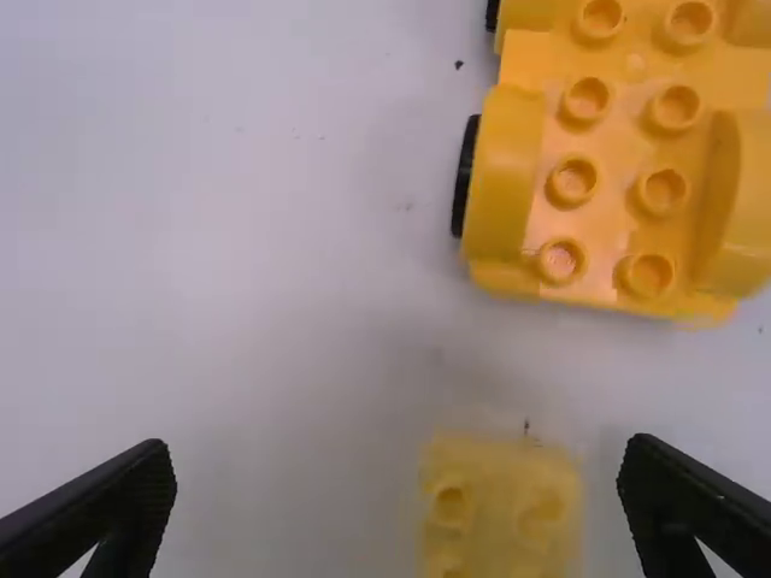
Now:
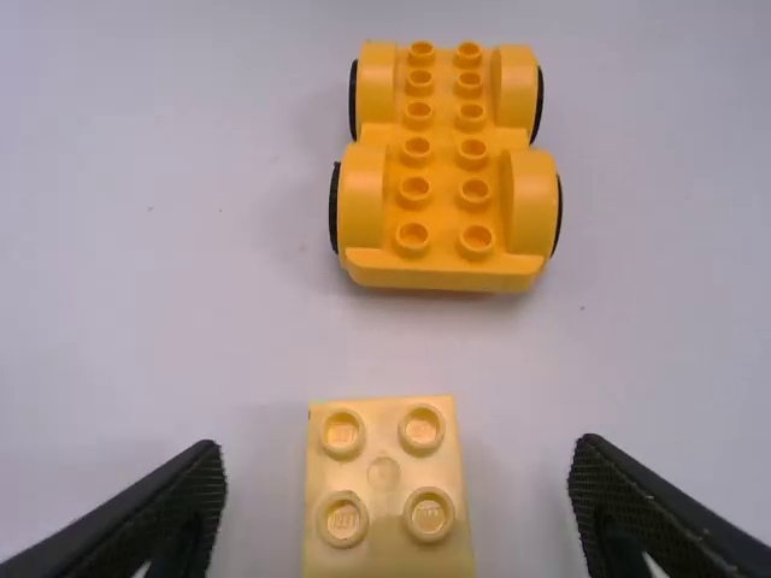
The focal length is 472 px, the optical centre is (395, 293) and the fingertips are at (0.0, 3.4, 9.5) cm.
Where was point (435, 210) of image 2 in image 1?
[598, 213]
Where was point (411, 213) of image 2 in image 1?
[564, 217]
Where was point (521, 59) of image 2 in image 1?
out of view
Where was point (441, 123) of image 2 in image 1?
[633, 33]
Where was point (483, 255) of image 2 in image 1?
[654, 297]
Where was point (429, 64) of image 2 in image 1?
out of view
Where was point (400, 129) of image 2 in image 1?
[565, 44]
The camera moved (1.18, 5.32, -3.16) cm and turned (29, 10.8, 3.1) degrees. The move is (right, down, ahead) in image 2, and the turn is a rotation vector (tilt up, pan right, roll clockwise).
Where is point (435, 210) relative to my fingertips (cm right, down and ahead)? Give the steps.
Match in image 1: (598, 213)
Lens distortion: small
Without the rotation = (598, 213) rotated by (-29, -10.8, -3.1) degrees = (506, 448)
Shift in y = 448 - 210 = 238 px
Pixels from centre = 448 - 293 = 155 px
Depth = (focal length × move down - pixels from centre × move ahead) / shift = (472 × 5.32 - 155 × (-3.16)) / 238 = (2511.04 - (-489.8)) / 238 = 3000.84 / 238 = 12.6 cm
Right of the camera = (x - centre x) × depth / focal length = (435 - 395) × 12.6 / 472 = 1.1 cm
Down from the camera = (y - centre y) × depth / focal length = (210 - 293) × 12.6 / 472 = -2.2 cm
From the fingertips = (right, down, depth) - fingertips = (1.1, -2.2, 12.6) - (0.0, 3.4, 9.5) = (1.1, -5.6, 3.1) cm
Between the fingers? no
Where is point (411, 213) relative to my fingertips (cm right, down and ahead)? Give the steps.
Match in image 1: (564, 217)
Lens distortion: small
Without the rotation = (564, 217) rotated by (-29, -10.8, -3.1) degrees = (475, 455)
Shift in y = 455 - 213 = 242 px
Pixels from centre = 455 - 293 = 162 px
Depth = (focal length × move down - pixels from centre × move ahead) / shift = (472 × 5.32 - 162 × (-3.16)) / 242 = (2511.04 - (-511.92)) / 242 = 3022.96 / 242 = 12.5 cm
Right of the camera = (x - centre x) × depth / focal length = (411 - 395) × 12.5 / 472 = 0.4 cm
Down from the camera = (y - centre y) × depth / focal length = (213 - 293) × 12.5 / 472 = -2.1 cm
From the fingertips = (right, down, depth) - fingertips = (0.4, -2.1, 12.5) - (0.0, 3.4, 9.5) = (0.4, -5.5, 3.0) cm
Between the fingers? no
